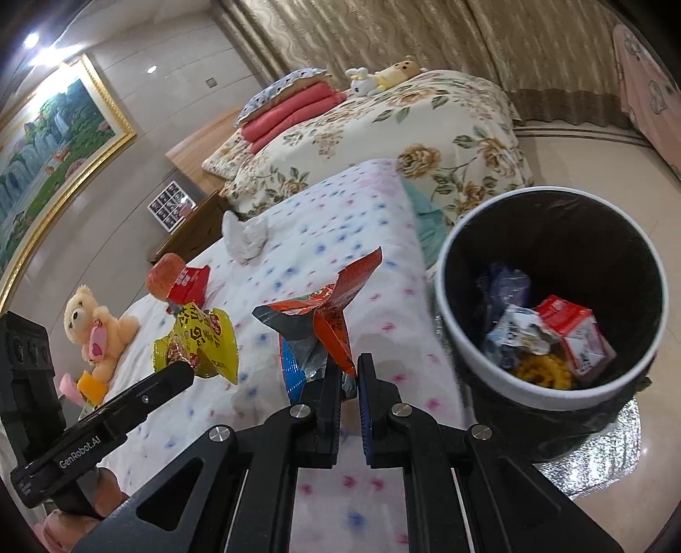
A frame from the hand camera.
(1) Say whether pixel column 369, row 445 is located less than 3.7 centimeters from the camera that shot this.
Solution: No
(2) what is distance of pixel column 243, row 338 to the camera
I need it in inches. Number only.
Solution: 9.2
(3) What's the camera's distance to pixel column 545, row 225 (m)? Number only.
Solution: 0.208
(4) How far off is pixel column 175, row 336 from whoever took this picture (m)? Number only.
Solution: 0.157
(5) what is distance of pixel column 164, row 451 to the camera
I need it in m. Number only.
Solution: 0.181
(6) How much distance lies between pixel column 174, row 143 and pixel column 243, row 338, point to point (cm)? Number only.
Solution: 191.6
